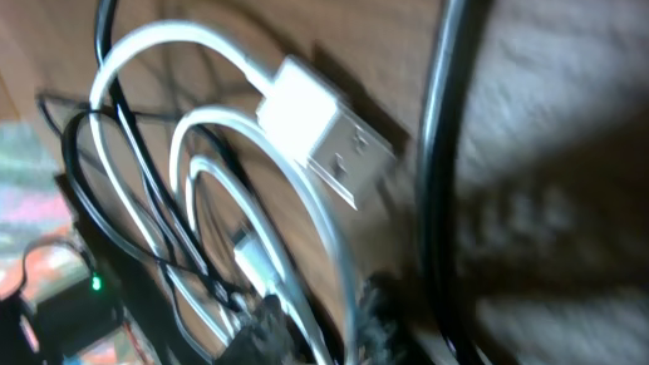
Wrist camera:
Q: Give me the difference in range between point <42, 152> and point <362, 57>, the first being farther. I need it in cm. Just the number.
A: 71.7
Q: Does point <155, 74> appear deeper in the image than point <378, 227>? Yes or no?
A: yes
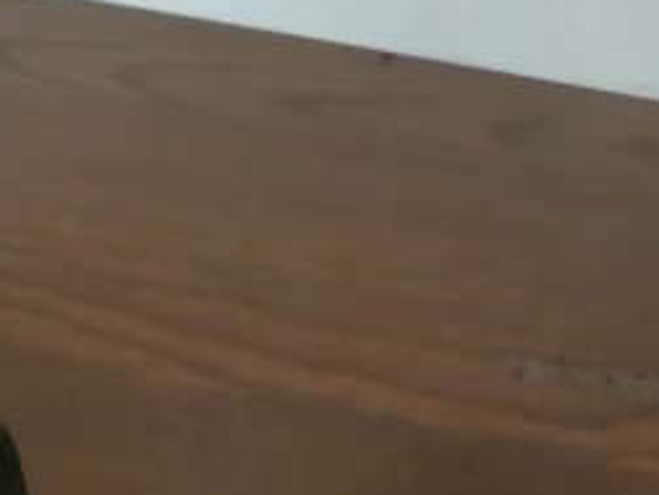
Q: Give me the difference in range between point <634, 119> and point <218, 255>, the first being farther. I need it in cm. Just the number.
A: 15.2
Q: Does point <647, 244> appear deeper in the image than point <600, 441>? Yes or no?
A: yes
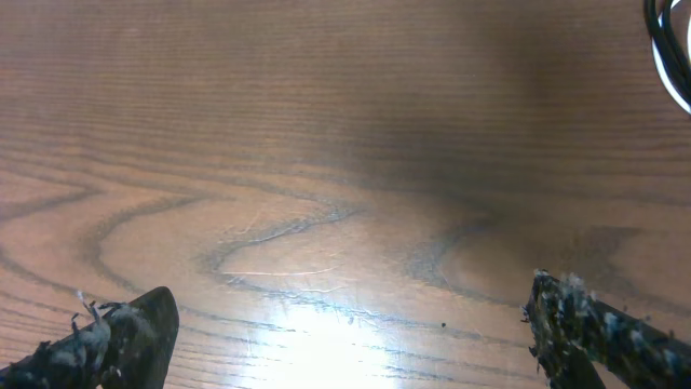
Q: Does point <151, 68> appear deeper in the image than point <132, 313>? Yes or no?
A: yes
